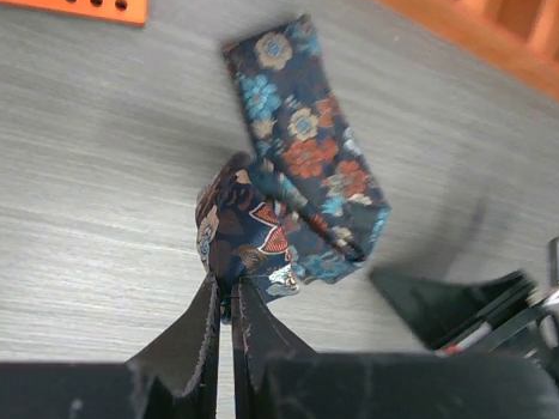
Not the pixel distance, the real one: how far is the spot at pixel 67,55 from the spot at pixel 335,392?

~32.1 cm

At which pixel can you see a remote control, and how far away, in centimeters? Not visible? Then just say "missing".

missing

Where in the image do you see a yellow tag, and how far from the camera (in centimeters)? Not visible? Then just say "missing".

missing

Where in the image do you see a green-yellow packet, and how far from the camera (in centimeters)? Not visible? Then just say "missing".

missing

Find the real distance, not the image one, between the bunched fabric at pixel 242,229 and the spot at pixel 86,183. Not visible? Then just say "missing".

~20.7 cm

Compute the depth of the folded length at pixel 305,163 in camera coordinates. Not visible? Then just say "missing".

~36.2 cm

